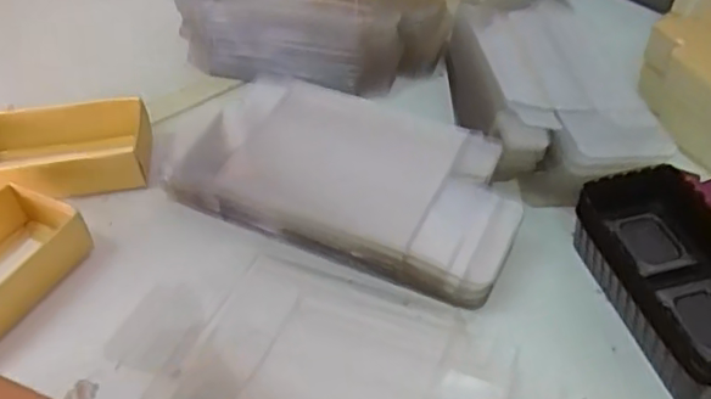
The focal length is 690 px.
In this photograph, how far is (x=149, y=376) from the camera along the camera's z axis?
13.23 inches

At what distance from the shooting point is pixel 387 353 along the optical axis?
336 mm

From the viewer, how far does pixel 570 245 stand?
0.389 meters

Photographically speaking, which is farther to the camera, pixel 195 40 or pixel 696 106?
pixel 195 40

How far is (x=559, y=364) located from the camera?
0.333 metres

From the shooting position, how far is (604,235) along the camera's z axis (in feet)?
1.155

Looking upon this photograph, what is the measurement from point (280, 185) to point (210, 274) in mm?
64

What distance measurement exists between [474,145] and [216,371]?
181 millimetres

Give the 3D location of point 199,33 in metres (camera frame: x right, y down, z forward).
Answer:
(-0.118, -0.125, 0.522)

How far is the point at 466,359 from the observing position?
331 mm

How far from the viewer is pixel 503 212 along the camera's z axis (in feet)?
1.178

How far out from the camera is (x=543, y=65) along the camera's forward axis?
0.629 meters

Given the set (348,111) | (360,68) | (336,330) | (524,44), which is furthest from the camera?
(524,44)

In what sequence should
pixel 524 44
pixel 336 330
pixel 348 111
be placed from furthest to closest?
pixel 524 44 > pixel 348 111 > pixel 336 330

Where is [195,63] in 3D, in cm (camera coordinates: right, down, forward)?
(-12.2, -10.4, 53.0)

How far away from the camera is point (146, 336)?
35.4 centimetres

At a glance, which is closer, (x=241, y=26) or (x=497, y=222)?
(x=497, y=222)

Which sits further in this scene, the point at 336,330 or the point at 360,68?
the point at 360,68

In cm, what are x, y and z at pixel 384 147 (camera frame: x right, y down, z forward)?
(1.6, -2.9, 39.2)

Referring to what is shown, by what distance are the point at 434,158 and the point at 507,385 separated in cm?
12.6

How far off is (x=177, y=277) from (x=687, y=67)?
0.328 m

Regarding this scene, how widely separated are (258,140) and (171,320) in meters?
0.114

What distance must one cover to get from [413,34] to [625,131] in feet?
0.567
